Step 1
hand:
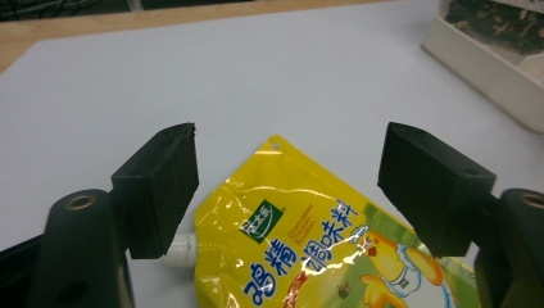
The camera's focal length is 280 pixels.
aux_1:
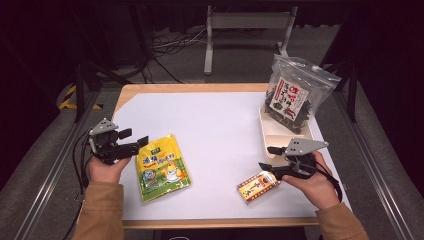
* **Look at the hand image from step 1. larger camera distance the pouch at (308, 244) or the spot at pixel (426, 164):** the pouch at (308, 244)
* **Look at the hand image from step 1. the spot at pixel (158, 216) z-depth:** 3.0 inches
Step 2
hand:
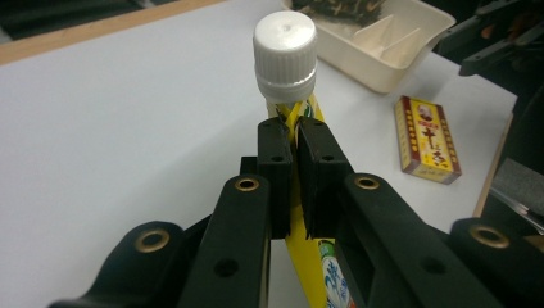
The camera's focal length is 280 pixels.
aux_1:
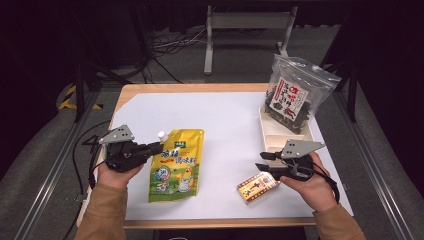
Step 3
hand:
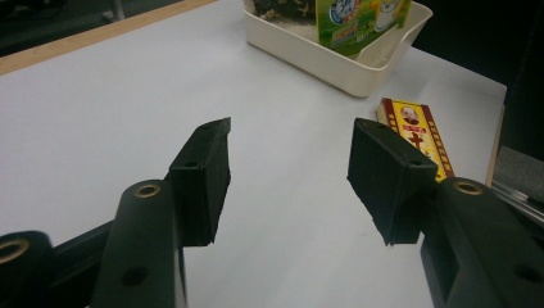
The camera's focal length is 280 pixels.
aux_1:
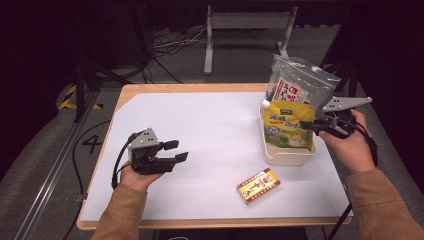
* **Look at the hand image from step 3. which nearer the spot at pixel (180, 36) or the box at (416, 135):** the box at (416, 135)
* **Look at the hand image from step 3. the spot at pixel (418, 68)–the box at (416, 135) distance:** 8.2 inches
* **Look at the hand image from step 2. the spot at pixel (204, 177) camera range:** 10.7 inches
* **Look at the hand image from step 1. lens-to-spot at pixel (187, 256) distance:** 6.9 inches
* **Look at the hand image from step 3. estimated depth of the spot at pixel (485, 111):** 15.7 inches
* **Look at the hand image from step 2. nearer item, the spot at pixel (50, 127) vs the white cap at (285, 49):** the white cap at (285, 49)
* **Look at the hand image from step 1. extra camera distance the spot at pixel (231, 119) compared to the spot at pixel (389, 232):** 2.4 inches
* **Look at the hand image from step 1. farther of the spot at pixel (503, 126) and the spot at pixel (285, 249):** the spot at pixel (503, 126)
